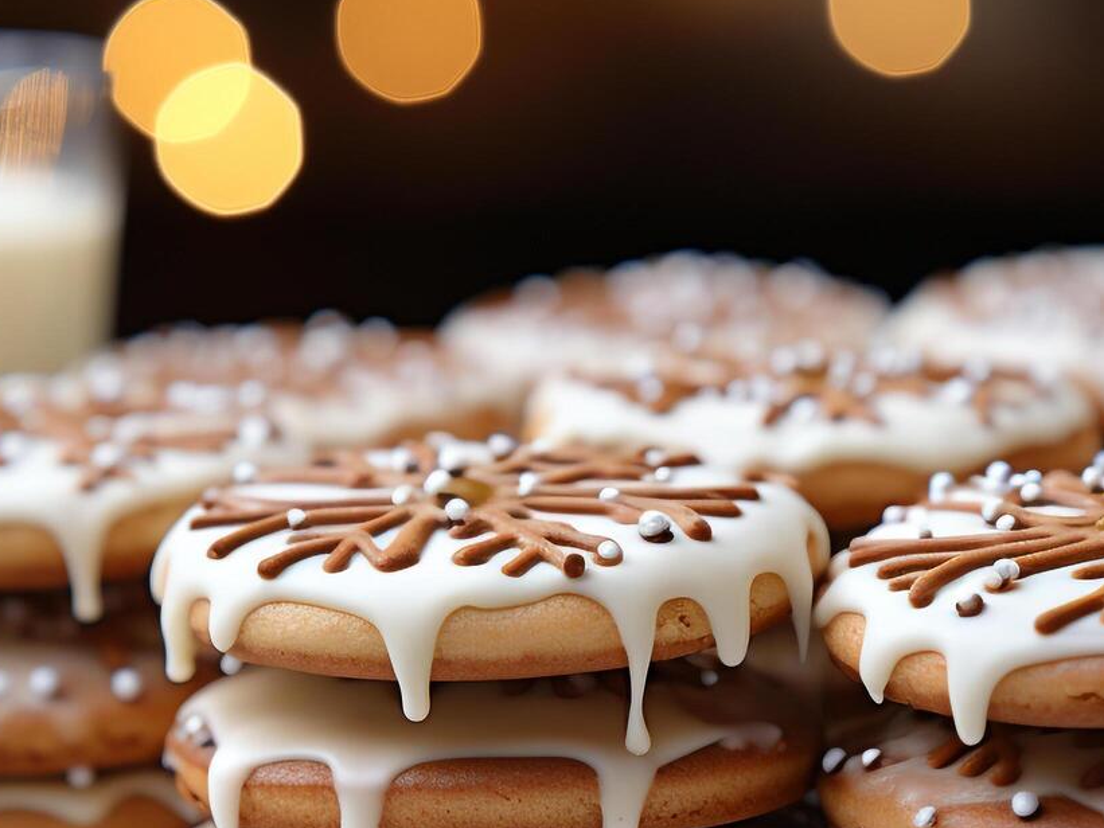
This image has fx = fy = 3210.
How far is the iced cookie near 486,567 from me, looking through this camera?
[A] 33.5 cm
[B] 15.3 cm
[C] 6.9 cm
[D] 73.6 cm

A

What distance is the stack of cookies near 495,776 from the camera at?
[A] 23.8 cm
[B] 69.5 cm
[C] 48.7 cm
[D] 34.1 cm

D

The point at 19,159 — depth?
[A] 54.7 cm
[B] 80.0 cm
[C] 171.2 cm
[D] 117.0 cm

A

